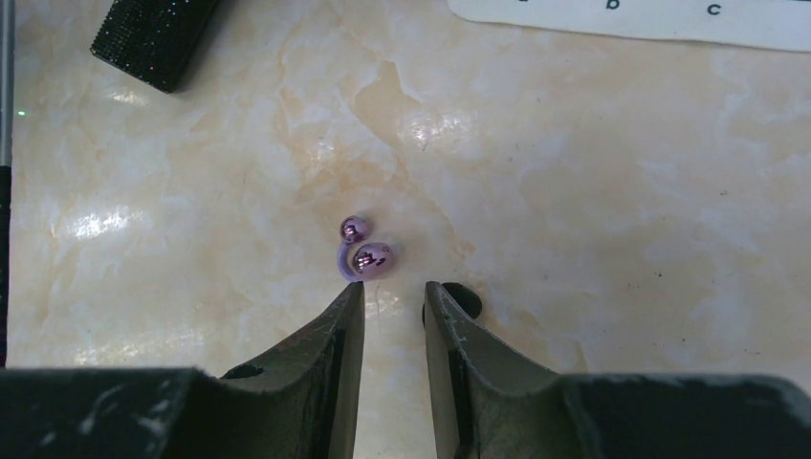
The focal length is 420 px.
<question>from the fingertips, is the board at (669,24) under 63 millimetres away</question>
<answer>no</answer>
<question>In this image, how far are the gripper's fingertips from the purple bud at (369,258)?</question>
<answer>roughly 27 millimetres</answer>
